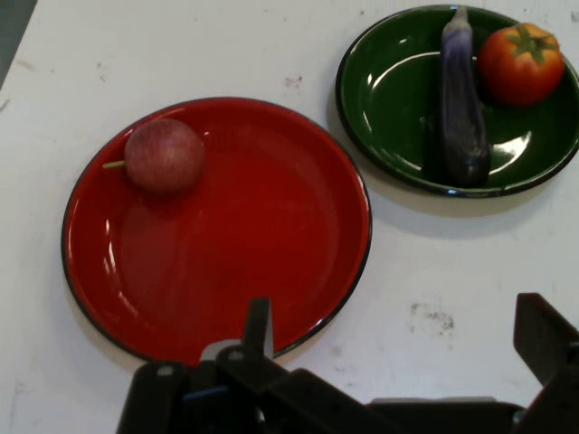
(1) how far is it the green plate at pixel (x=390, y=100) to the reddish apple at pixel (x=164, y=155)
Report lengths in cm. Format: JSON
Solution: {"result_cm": 22.9}
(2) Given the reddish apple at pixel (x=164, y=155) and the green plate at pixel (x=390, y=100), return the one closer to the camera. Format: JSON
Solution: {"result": "reddish apple"}
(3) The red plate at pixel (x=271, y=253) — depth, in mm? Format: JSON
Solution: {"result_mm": 458}
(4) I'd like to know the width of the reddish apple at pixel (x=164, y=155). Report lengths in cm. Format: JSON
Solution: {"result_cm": 6.6}
